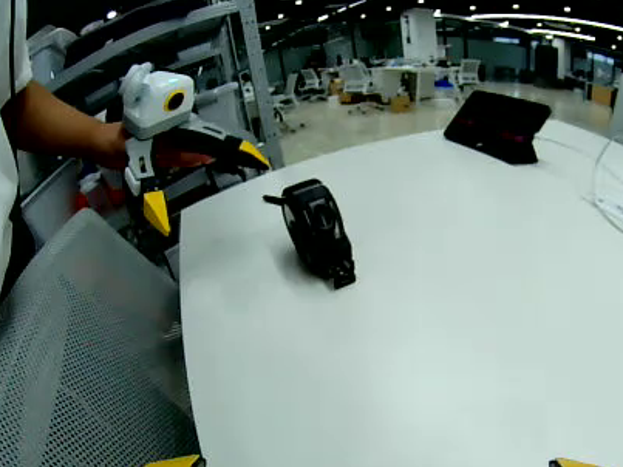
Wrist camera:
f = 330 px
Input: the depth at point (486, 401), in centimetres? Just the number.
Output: 17.4
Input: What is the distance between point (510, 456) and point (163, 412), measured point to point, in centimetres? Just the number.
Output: 27.7
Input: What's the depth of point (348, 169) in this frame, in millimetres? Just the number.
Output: 578
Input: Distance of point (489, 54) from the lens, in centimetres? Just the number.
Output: 448.9
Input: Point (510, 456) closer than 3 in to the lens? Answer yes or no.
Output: No.
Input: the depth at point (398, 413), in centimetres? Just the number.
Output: 18.5
